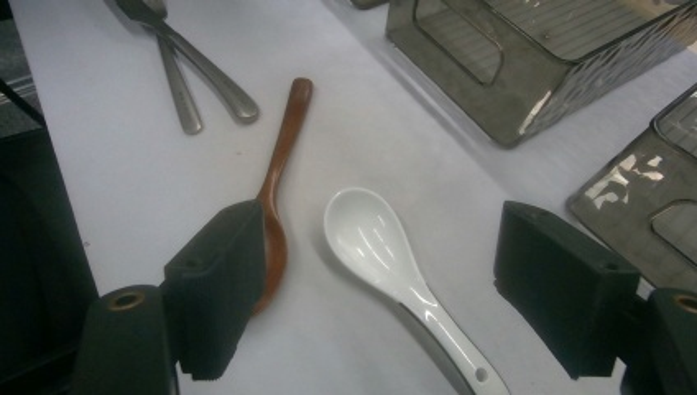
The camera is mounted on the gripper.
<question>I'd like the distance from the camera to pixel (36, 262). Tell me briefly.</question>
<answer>That's 22.0 centimeters.</answer>
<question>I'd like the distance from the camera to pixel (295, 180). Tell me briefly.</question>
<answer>That's 23.1 centimeters.</answer>
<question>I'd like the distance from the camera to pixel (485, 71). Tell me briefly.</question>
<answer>That's 23.2 centimeters.</answer>
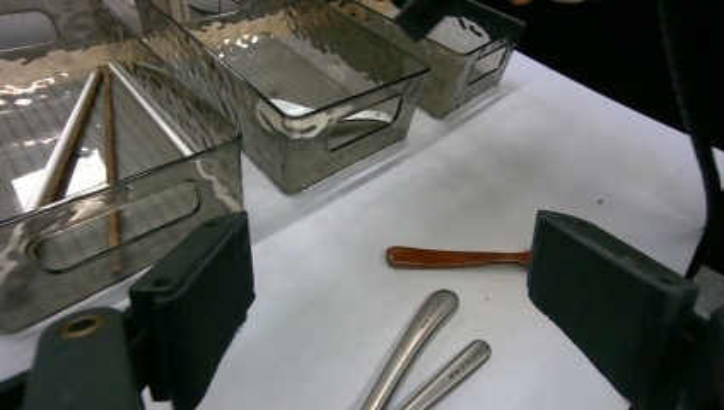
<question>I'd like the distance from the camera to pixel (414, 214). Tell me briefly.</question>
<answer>That's 30.9 centimeters.</answer>
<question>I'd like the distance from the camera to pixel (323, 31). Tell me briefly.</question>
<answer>That's 40.9 centimeters.</answer>
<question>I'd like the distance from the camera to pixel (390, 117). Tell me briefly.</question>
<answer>That's 32.6 centimeters.</answer>
